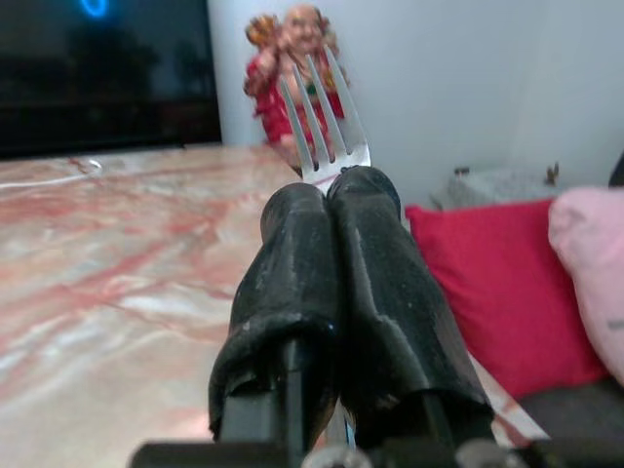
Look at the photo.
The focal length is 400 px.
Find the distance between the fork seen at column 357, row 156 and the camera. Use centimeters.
12.2 centimeters from the camera.
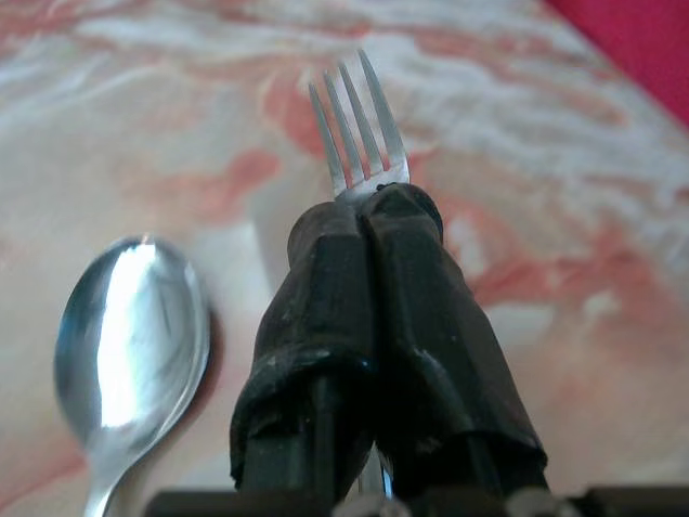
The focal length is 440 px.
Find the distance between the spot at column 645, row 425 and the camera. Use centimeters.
12.2 centimeters from the camera.
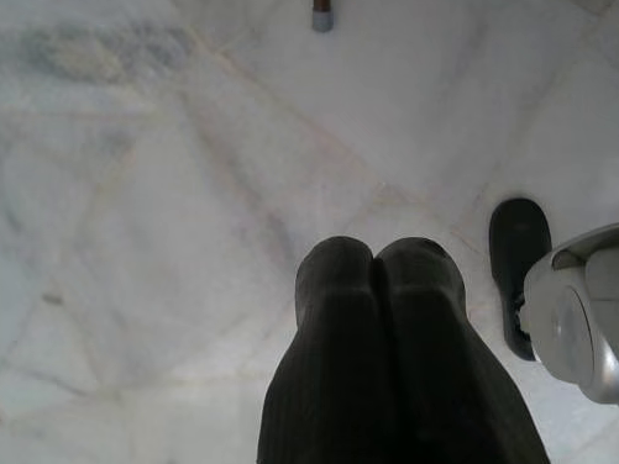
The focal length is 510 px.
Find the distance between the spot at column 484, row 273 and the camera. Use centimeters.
59.8 centimeters from the camera.
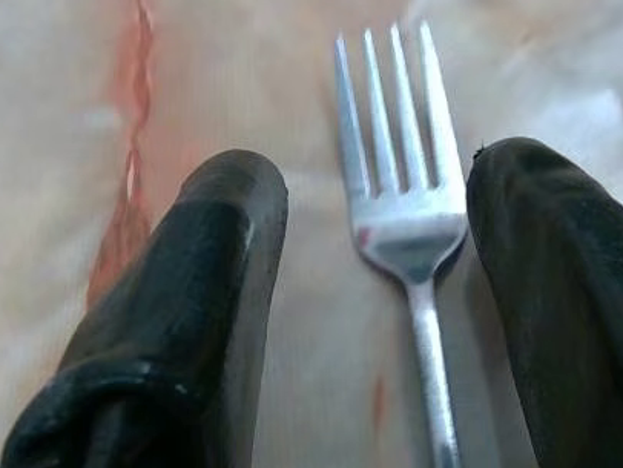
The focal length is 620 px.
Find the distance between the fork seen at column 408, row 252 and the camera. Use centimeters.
10.9 centimeters from the camera.
